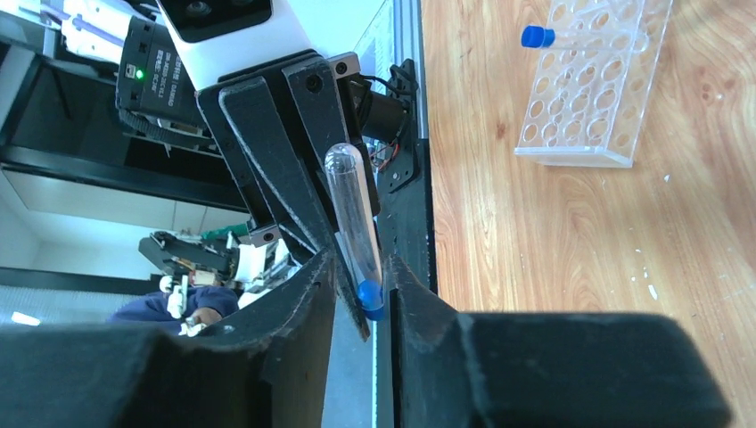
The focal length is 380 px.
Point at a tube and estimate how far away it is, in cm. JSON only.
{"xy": [345, 167], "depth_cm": 12.0}
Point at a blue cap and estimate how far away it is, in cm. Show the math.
Location: (539, 36)
Edge pixels: (521, 37), (554, 37)
Apparent span = 554 − 521 = 33 px
Real span ≈ 1.9 cm
Depth = focal length × real span / apparent span = 380 × 1.9 / 33 = 21.9 cm
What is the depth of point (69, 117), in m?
3.98
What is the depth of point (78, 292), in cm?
365.4
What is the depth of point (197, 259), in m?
1.07
